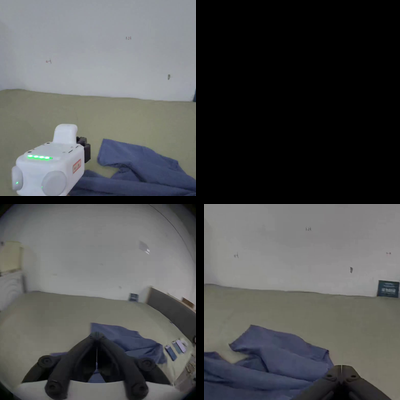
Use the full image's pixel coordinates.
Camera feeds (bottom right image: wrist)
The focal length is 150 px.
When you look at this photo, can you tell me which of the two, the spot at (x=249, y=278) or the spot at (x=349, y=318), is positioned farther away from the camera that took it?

Measured from the camera, the farther of the spot at (x=249, y=278) and the spot at (x=349, y=318) is the spot at (x=249, y=278).

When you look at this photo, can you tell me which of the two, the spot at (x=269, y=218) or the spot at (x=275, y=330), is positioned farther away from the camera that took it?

Measured from the camera, the farther of the spot at (x=269, y=218) and the spot at (x=275, y=330) is the spot at (x=269, y=218).

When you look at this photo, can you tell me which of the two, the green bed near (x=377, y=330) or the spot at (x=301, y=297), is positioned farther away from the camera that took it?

Measured from the camera, the farther of the green bed near (x=377, y=330) and the spot at (x=301, y=297) is the spot at (x=301, y=297).

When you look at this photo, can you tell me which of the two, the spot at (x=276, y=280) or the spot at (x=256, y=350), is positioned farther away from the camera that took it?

Measured from the camera, the farther of the spot at (x=276, y=280) and the spot at (x=256, y=350) is the spot at (x=276, y=280).

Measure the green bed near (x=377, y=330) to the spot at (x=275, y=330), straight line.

The actual distance between the green bed near (x=377, y=330) and the spot at (x=275, y=330) is close to 43.9 cm.

